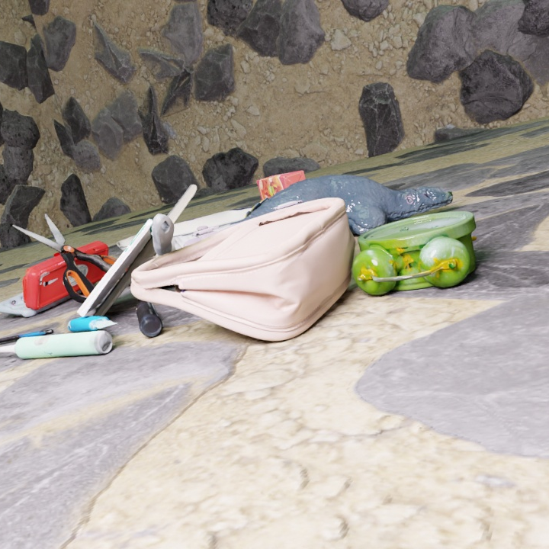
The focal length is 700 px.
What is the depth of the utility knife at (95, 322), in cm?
84.2
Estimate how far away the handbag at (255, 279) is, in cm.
73.9
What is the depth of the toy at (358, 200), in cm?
106.7
